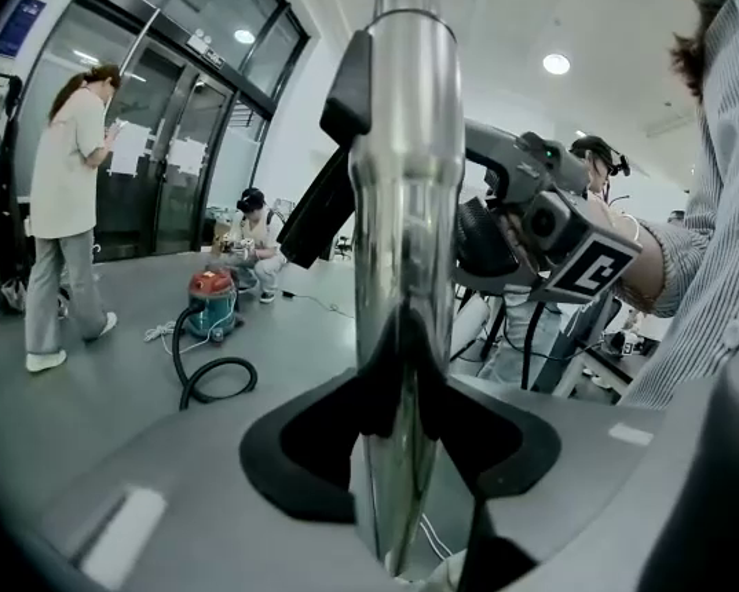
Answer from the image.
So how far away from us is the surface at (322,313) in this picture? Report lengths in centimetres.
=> About 221.8 centimetres.
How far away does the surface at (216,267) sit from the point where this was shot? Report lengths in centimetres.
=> It's roughly 132.8 centimetres from the lens.
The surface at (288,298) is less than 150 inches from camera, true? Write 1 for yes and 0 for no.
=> 1
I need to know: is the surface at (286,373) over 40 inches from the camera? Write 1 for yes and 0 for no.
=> 1
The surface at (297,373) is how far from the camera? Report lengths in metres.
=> Close to 1.300 metres.
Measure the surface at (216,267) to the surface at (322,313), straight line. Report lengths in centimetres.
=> 112.8 centimetres
